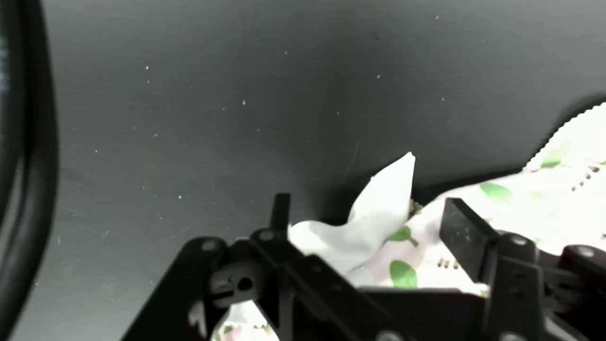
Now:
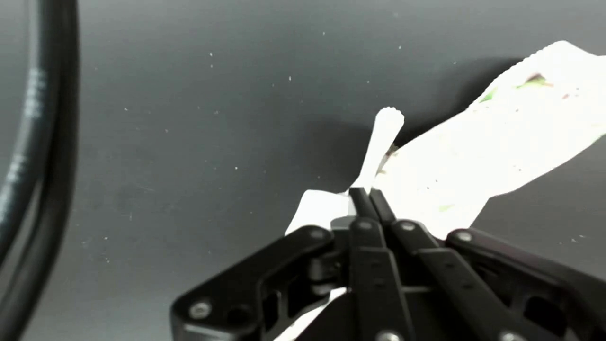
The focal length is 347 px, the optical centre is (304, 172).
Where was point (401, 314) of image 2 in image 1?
on the gripper
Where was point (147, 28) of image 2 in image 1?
[62, 28]
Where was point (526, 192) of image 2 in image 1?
hidden
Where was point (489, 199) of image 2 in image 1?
hidden
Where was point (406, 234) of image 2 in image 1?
on the gripper
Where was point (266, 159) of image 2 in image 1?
[215, 190]
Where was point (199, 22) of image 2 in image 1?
[128, 25]
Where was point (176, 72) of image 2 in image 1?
[103, 84]
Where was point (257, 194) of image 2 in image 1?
[205, 226]
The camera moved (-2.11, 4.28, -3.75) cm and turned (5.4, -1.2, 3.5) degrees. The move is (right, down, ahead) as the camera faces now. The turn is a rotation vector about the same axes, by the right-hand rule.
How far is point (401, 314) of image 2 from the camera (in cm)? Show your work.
Match in image 1: it moves with the camera, so can't triangulate
Depth ≈ 7.5 cm
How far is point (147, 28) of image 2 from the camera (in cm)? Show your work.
Match in image 1: (62, 28)
Lens distortion: small
Corrected for the turn = (62, 28) rotated by (-5.4, 1.2, -3.5) degrees = (73, 81)
Parallax in x = 73 − 147 = -74 px
Pixels from centre = 73 − 304 = -231 px
Depth = (focal length × move right − pixels from centre × move ahead) / parallax = (347 × (-2.11) − (-231) × (-3.75)) / (-74) = (-732.17 − 866.25) / (-74) = -1598.42 / (-74) = 21.6 cm
